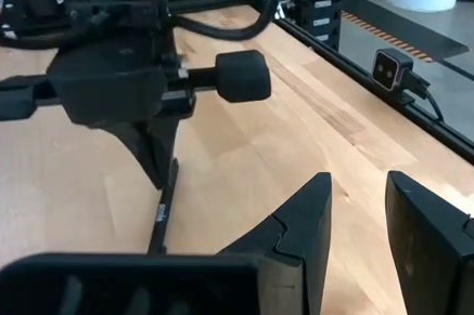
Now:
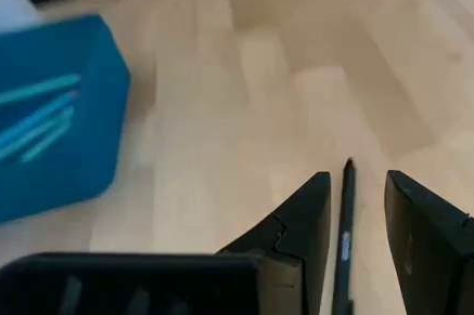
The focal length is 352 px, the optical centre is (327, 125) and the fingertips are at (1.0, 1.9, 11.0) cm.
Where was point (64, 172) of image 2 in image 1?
out of view
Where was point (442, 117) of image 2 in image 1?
[253, 128]
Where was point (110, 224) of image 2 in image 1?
out of view
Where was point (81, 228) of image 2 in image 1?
out of view
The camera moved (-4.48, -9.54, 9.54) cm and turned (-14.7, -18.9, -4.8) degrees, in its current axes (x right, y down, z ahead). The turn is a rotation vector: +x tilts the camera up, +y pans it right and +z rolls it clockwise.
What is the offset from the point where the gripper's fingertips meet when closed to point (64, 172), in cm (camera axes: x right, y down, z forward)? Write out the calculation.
In image 1: out of view, so can't triangulate
Depth by eye ~ 25.5 cm
Right of the camera ~ -19.3 cm
Down from the camera ~ 3.4 cm
From the fingertips = (right, down, depth) - fingertips = (-19.3, 3.4, 25.5) - (1.0, 1.9, 11.0) = (-20.3, 1.5, 14.5) cm
Is that point where the fingertips would close? no
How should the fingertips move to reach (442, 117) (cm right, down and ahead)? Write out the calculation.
In image 1: (253, 128)
Lens distortion: small
Without the rotation = (253, 128) rotated by (14.7, 18.9, 4.8) degrees = (374, 34)
Parallax in y = 34 - 117 = -83 px
Pixels from centre = 34 - 125 = -91 px
Depth = (focal length * move down - pixels from centre * move ahead) / parallax = (352 * (-9.54) - (-91) * 9.54) / (-83) = (-3358.08 - (-868.14)) / (-83) = -2489.94 / (-83) = 30.0 cm
Right of the camera = (x - centre x) * depth / focal length = (442 - 327) * 30.0 / 352 = 9.8 cm
Down from the camera = (y - centre y) * depth / focal length = (117 - 125) * 30.0 / 352 = -0.7 cm
From the fingertips = (right, down, depth) - fingertips = (9.8, -0.7, 30.0) - (1.0, 1.9, 11.0) = (8.8, -2.6, 19.0) cm
Is that point where the fingertips would close? no
